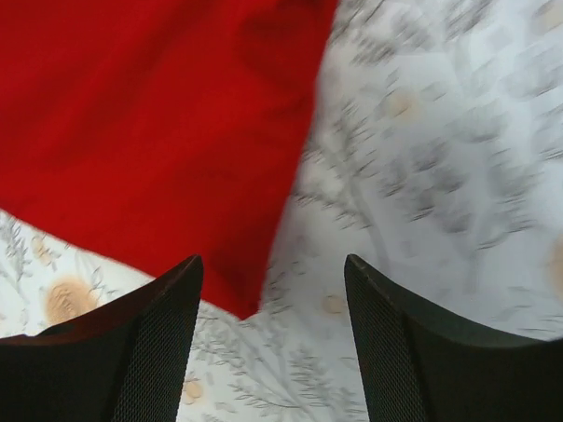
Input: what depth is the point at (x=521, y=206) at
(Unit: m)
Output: 0.136 m
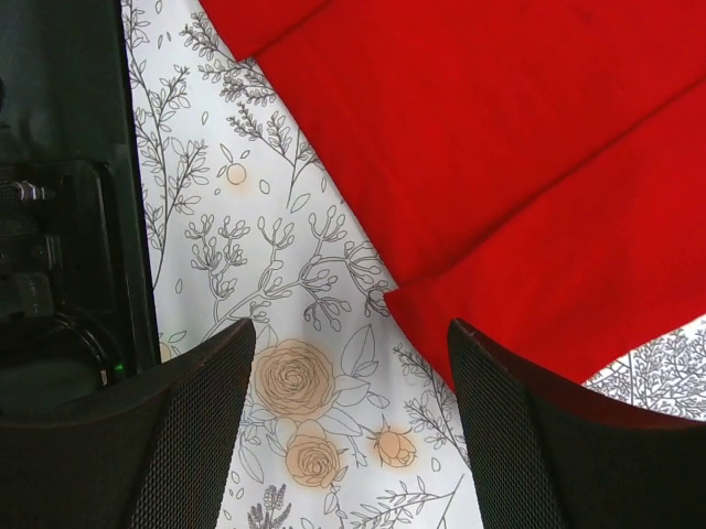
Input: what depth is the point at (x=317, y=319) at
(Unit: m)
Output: 0.196 m
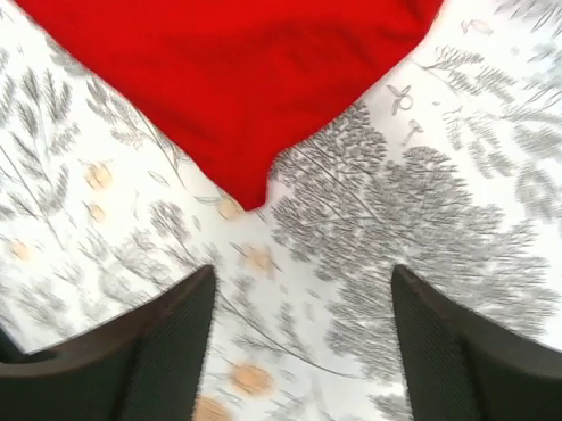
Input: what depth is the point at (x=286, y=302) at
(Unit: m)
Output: 0.218 m
